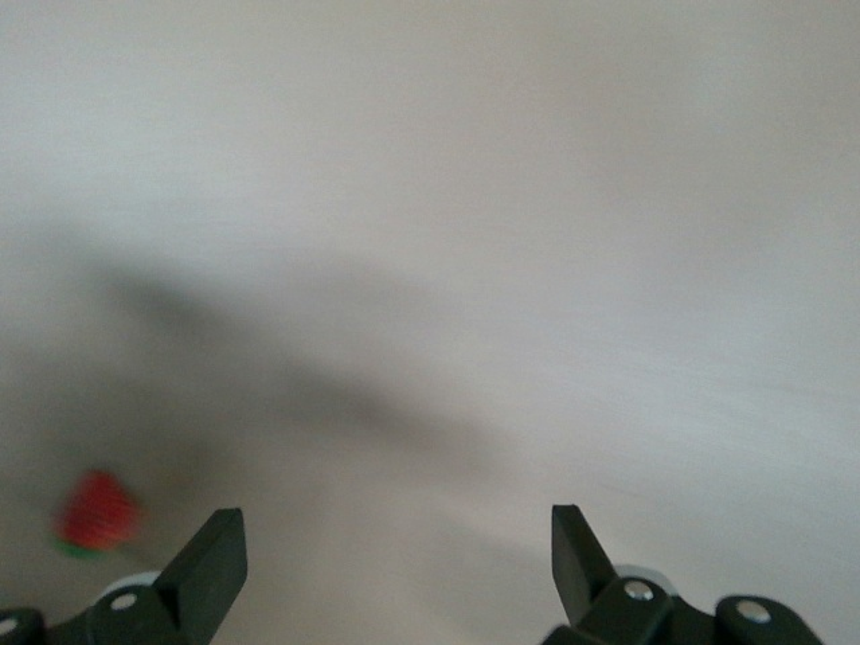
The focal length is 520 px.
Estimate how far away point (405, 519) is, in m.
0.248
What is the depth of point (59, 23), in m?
0.262
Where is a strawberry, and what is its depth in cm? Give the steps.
Position in the image: (97, 515)
Endpoints: (64, 549), (126, 486)
Apparent size = sqrt((126 - 64)^2 + (549 - 486)^2) = 88 px
Physical size: about 4.5 cm
Distance from the camera = focal length * physical size / apparent size = 520 * 4.5 / 88 = 26.6 cm
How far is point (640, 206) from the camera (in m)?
0.242
